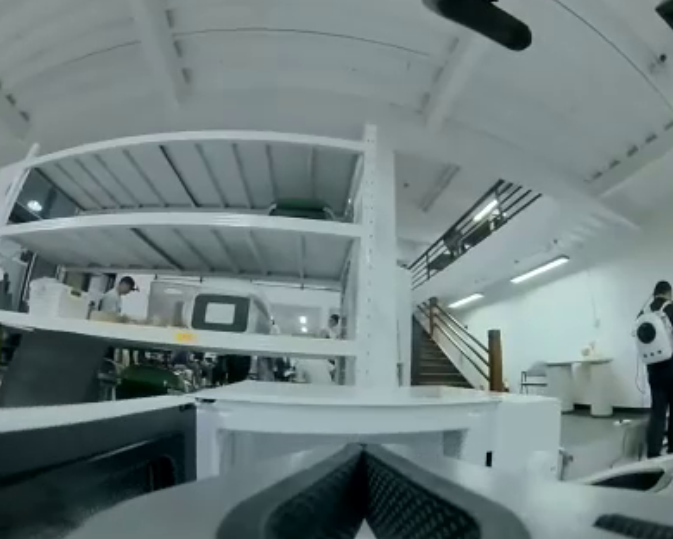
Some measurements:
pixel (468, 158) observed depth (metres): 1.950
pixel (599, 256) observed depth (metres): 2.744
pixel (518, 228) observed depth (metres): 3.240
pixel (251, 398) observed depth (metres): 0.230
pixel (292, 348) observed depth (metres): 0.768
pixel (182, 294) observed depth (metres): 1.072
